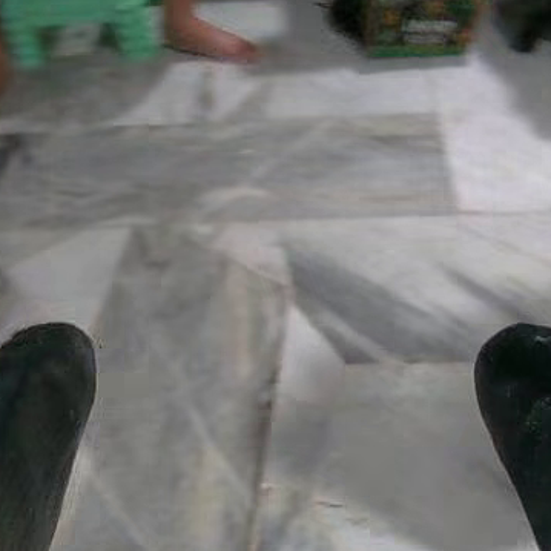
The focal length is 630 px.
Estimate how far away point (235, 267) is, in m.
1.011
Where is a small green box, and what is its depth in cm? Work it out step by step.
Position in the image: (422, 0)
Endpoints: (364, 6), (481, 6)
Apparent size = 481 - 364 = 117 px
Real size ≈ 22.9 cm
Distance = focal length * real size / apparent size = 630 * 22.9 / 117 = 123.3 cm
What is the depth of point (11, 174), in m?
1.196
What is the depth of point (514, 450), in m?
0.089
